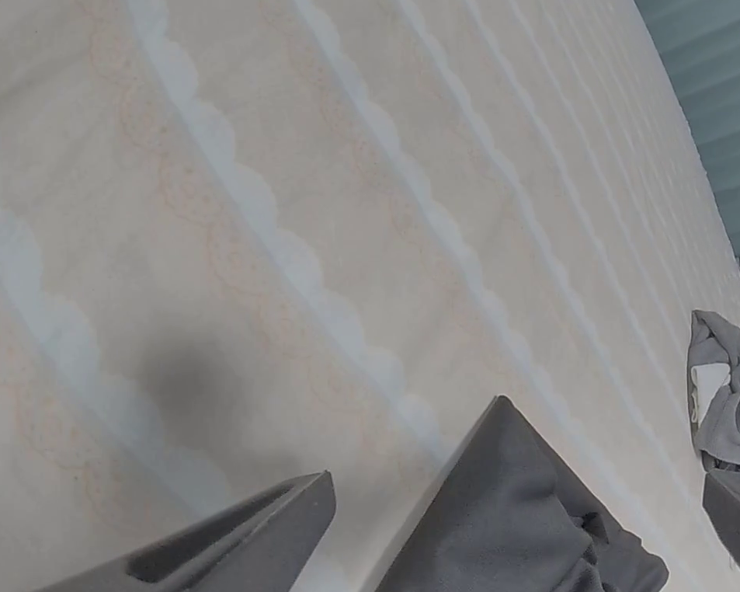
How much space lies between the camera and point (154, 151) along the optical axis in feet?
0.43

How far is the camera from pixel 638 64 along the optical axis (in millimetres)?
570

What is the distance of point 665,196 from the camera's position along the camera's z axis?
0.48m

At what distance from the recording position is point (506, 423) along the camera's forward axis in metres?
0.19

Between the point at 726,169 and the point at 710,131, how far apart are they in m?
0.16

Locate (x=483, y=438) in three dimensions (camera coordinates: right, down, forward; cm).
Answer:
(5.0, 6.8, 18.0)

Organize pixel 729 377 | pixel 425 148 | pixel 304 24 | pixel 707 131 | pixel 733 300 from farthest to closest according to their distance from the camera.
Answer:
pixel 707 131
pixel 733 300
pixel 729 377
pixel 425 148
pixel 304 24

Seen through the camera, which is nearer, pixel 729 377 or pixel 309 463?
pixel 309 463

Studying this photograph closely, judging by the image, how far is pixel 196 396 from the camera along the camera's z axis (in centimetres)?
12.8

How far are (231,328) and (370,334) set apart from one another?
0.182 feet

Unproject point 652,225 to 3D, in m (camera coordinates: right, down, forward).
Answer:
(0.347, -0.091, 0.416)

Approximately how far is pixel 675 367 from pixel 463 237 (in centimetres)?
36.6

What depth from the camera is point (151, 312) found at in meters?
0.12

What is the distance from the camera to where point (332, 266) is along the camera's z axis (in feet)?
0.54

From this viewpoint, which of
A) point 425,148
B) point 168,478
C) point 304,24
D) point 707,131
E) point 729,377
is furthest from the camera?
point 707,131

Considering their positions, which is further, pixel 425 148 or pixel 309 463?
pixel 425 148

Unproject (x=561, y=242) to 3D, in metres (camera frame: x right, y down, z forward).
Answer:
(0.135, -0.040, 0.267)

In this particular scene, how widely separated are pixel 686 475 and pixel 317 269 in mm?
478

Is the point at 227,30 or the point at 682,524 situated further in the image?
the point at 682,524

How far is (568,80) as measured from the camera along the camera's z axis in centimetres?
33.3

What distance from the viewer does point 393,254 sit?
18.2cm

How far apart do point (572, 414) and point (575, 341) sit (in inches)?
2.05

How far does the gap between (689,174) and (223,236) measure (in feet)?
3.16
